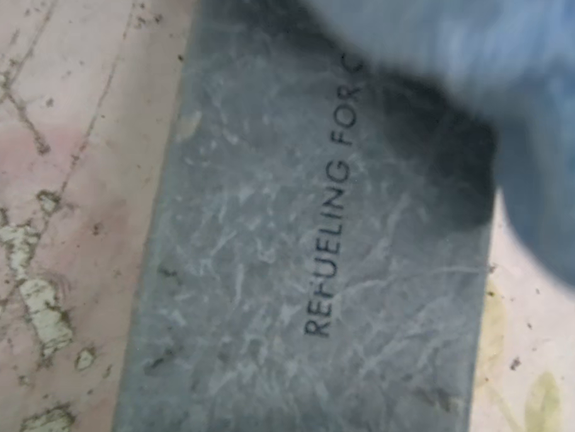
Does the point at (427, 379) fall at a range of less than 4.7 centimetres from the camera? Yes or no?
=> no
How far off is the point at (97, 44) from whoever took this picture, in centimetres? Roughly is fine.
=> 11 centimetres
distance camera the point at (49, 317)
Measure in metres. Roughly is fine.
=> 0.10 metres
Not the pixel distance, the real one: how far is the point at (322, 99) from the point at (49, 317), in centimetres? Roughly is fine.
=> 8 centimetres
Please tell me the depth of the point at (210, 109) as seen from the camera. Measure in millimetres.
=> 78 millimetres
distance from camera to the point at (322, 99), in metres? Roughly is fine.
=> 0.08 metres
